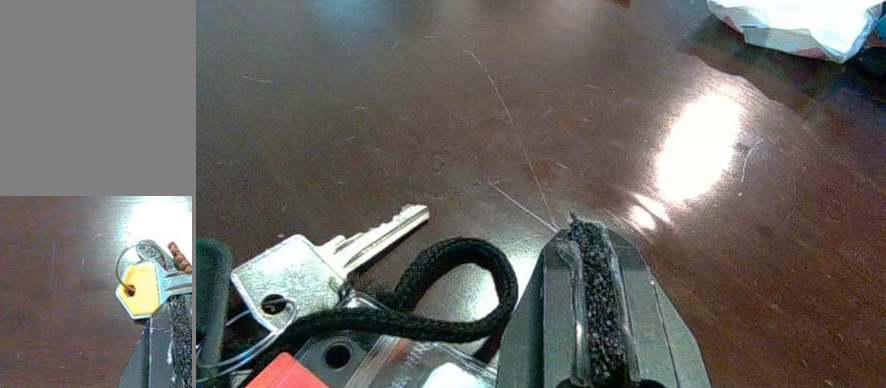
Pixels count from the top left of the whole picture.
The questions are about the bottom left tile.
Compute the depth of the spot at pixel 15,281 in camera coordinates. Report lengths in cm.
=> 16.5 cm
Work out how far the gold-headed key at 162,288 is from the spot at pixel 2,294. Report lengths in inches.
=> 3.6 in
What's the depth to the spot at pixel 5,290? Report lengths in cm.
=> 16.6 cm
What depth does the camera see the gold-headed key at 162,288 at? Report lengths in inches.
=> 4.1 in
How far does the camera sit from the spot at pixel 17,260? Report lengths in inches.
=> 6.6 in
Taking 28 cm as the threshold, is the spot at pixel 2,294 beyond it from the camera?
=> no
